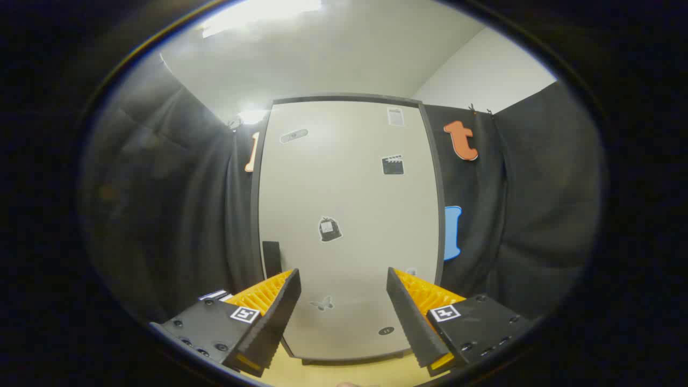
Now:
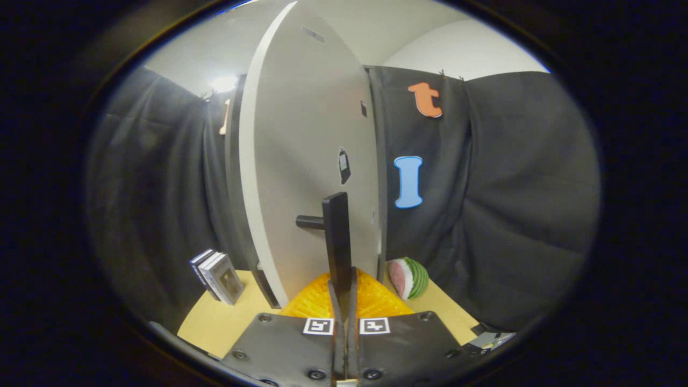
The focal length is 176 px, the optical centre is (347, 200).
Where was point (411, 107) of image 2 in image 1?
[449, 150]
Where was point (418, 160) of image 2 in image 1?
[458, 209]
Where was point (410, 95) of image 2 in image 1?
[447, 136]
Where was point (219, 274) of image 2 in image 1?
hidden
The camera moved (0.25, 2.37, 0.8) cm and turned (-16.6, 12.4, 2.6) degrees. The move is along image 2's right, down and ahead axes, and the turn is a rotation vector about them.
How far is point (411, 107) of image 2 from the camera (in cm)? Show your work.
Match in image 1: (449, 150)
Lens distortion: too large to triangulate
Estimated depth ≈ 79.6 cm
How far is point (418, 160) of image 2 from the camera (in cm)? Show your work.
Match in image 1: (458, 209)
Lens distortion: too large to triangulate
Estimated depth ≈ 85.8 cm
